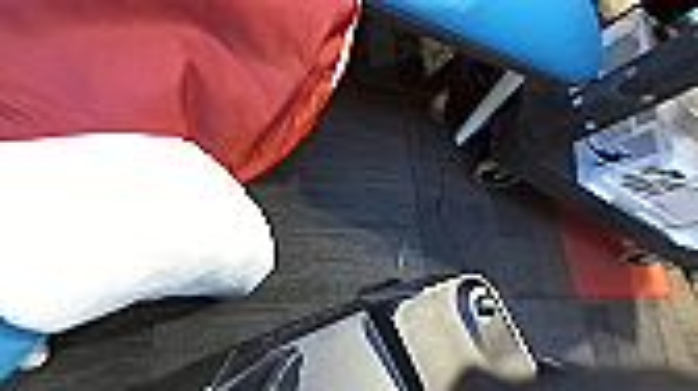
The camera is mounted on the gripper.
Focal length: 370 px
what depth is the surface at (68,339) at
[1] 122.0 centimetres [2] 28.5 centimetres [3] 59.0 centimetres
3
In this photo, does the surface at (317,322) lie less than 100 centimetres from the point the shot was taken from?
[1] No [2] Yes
2
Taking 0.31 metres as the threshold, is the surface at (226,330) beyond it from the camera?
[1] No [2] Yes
2
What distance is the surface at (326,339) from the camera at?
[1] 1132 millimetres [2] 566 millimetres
2
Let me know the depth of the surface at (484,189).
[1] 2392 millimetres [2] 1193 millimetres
2
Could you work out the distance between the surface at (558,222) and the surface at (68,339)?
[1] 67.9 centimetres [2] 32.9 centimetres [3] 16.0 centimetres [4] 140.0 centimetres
4
